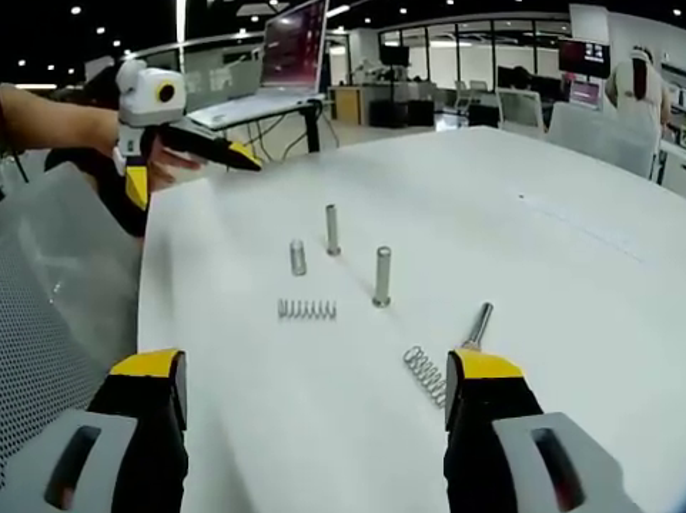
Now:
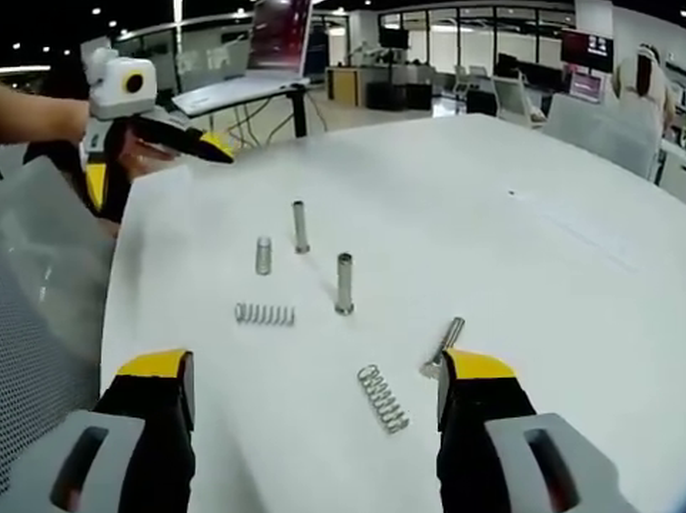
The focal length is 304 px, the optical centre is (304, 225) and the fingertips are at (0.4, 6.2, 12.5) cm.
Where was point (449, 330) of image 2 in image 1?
[481, 315]
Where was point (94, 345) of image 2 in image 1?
[124, 347]
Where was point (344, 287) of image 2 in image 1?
[382, 280]
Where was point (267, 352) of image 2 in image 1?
[308, 344]
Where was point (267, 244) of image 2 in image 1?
[300, 247]
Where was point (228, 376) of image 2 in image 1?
[268, 367]
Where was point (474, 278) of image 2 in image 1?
[495, 271]
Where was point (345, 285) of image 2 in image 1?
[383, 279]
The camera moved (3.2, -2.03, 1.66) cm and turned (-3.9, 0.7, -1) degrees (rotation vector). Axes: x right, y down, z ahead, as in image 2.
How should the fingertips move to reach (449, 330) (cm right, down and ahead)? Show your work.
In image 1: (481, 315)
Lens distortion: significant, but it mostly cancels in the depth
Without the rotation = (481, 315) rotated by (3.9, -0.7, 1) degrees = (472, 295)
Shift in y = 295 - 330 = -35 px
Pixels from centre = 295 - 225 = 70 px
Depth = (focal length × move down - pixels from centre × move ahead) / shift = (304 × (-2.03) - 70 × 1.66) / (-35) = (-617.12 - 116.2) / (-35) = -733.32 / (-35) = 21.0 cm
Right of the camera ≈ 11.5 cm
Down from the camera ≈ 8.3 cm
Offset = (right, down, depth) - fingertips = (11.5, 8.3, 21.0) - (0.4, 6.2, 12.5) = (11.1, 2.1, 8.5) cm
Would closing now pinch that exact spot? no
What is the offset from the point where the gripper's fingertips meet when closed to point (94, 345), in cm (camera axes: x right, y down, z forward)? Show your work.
In image 1: (124, 347)
Lens distortion: too large to triangulate
Estimated depth ≈ 24.2 cm
Right of the camera ≈ -21.8 cm
Down from the camera ≈ 12.5 cm
Offset = (right, down, depth) - fingertips = (-21.8, 12.5, 24.2) - (0.4, 6.2, 12.5) = (-22.2, 6.3, 11.7) cm
Would closing now pinch that exact spot? no
